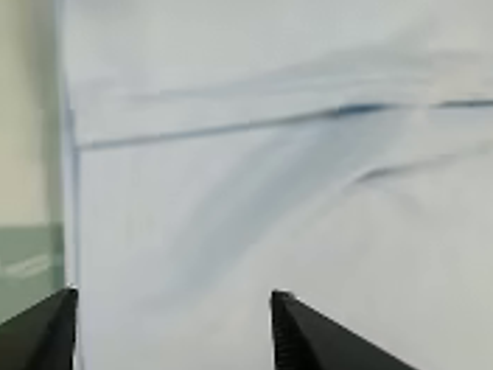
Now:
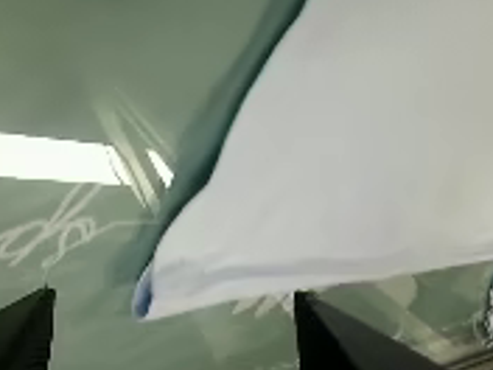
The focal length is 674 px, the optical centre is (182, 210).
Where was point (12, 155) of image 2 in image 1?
out of view
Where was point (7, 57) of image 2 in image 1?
out of view
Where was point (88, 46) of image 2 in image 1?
out of view
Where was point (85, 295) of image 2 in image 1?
out of view
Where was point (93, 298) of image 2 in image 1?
out of view
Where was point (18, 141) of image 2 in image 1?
out of view
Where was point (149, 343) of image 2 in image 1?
out of view
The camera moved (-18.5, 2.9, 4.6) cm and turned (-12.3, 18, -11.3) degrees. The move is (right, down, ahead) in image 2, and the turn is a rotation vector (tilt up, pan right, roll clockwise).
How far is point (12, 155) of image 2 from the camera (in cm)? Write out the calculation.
Match in image 1: out of view, so can't triangulate
Depth ~ 17.9 cm
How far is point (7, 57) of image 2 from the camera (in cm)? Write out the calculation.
Match in image 1: out of view, so can't triangulate
Depth ~ 15.9 cm
